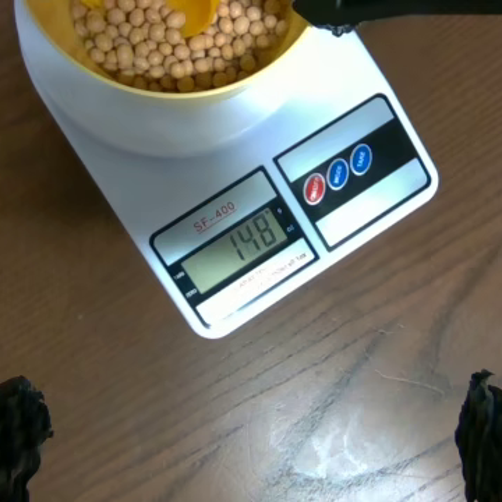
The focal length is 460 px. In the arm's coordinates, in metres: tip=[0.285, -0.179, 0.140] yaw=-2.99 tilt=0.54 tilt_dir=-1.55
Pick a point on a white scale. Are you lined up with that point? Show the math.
White scale: at (244, 215)
Spot straight below the gripper: (232, 336)
Error right in the picture ~ 0.004 m
Error up in the picture ~ 0.061 m
Picture right, in the arm's axes = (cos(yaw), sin(yaw)) = (cos(-2.99), sin(-2.99)) = (-0.989, -0.151)
Picture up, in the arm's axes = (-sin(yaw), cos(yaw)) = (0.151, -0.989)
Move = error right * picture right + error up * picture up = 0.004 * (-0.989, -0.151) + 0.061 * (0.151, -0.989) = (0.005, -0.061) m
New position = tip + move = (0.285, -0.179) + (0.005, -0.061) = (0.290, -0.240) m
Distance to move = sqrt(0.005**2 + (-0.061)**2) = 0.061 m
Lined up (within 0.02 m)? 0.061 >= 0.02, so no
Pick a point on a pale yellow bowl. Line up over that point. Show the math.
Pale yellow bowl: at (67, 46)
Spot straight below the gripper: (232, 336)
Error right in the picture ~ -0.065 m
Error up in the picture ~ 0.115 m
Picture right, in the arm's axes = (cos(yaw), sin(yaw)) = (cos(-2.99), sin(-2.99)) = (-0.989, -0.151)
Picture up, in the arm's axes = (-sin(yaw), cos(yaw)) = (0.151, -0.989)
Move = error right * picture right + error up * picture up = -0.065 * (-0.989, -0.151) + 0.115 * (0.151, -0.989) = (0.082, -0.104) m
New position = tip + move = (0.285, -0.179) + (0.082, -0.104) = (0.367, -0.283) m
Distance to move = sqrt(0.082**2 + (-0.104)**2) = 0.132 m
Lined up before moving (within 0.02 m)? 0.132 >= 0.02, so no
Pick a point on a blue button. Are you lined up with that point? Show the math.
Blue button: at (361, 154)
Spot straight below the gripper: (232, 336)
Error right in the picture ~ 0.064 m
Error up in the picture ~ 0.093 m
Picture right, in the arm's axes = (cos(yaw), sin(yaw)) = (cos(-2.99), sin(-2.99)) = (-0.989, -0.151)
Picture up, in the arm's axes = (-sin(yaw), cos(yaw)) = (0.151, -0.989)
Move = error right * picture right + error up * picture up = 0.064 * (-0.989, -0.151) + 0.093 * (0.151, -0.989) = (-0.049, -0.102) m
New position = tip + move = (0.285, -0.179) + (-0.049, -0.102) = (0.236, -0.281) m
Distance to move = sqrt((-0.049)**2 + (-0.102)**2) = 0.113 m
Lined up (within 0.02 m)? 0.113 >= 0.02, so no
